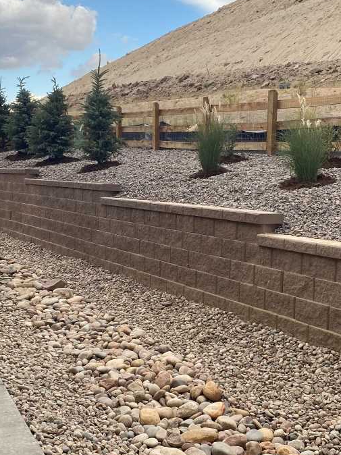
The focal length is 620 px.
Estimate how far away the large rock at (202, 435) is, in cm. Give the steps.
Opposite edges: (180, 435), (218, 434)
Real size ≈ 24.3 cm
Size in pixels = √((218 - 180)² + (435 - 434)²) = 38 px
Depth = focal length · real size / size in pixels = 620 · 24.3 / 38 = 396.5 cm
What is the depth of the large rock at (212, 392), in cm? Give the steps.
Opposite edges: (212, 380), (212, 402)
Real size ≈ 16.5 cm
Size in pixels = 402 - 380 = 22 px
Depth = focal length · real size / size in pixels = 620 · 16.5 / 22 = 465.0 cm
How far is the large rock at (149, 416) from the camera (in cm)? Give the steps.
Opposite edges: (139, 417), (160, 417)
Real size ≈ 14.7 cm
Size in pixels = 160 - 139 = 21 px
Depth = focal length · real size / size in pixels = 620 · 14.7 / 21 = 434.0 cm
